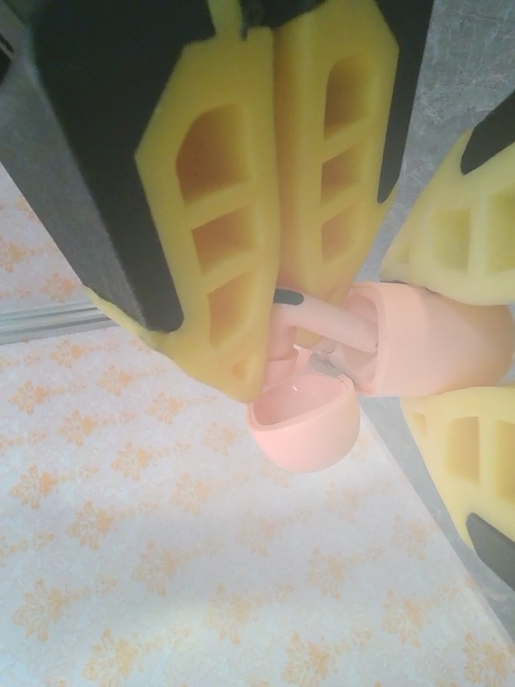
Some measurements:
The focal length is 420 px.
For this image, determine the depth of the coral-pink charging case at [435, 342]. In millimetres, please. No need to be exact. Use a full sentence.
The z-distance from the camera to the coral-pink charging case at [435, 342] is 69 millimetres.
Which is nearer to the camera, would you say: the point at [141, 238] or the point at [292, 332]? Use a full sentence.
When the point at [141, 238] and the point at [292, 332] are compared by distance to the camera, the closer is the point at [141, 238].
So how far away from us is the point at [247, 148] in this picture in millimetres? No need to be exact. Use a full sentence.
In camera coordinates, the point at [247, 148] has a depth of 52 millimetres.
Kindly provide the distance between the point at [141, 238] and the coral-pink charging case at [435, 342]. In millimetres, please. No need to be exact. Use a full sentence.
The distance of the point at [141, 238] from the coral-pink charging case at [435, 342] is about 48 millimetres.
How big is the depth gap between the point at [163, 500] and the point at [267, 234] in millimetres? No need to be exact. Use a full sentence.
The range offset of the point at [163, 500] beyond the point at [267, 234] is 474 millimetres.
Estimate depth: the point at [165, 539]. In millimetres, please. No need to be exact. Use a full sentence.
In this image, the depth of the point at [165, 539] is roughly 506 millimetres.
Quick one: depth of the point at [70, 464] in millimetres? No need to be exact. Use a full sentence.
Seen from the camera, the point at [70, 464] lies at a depth of 553 millimetres.
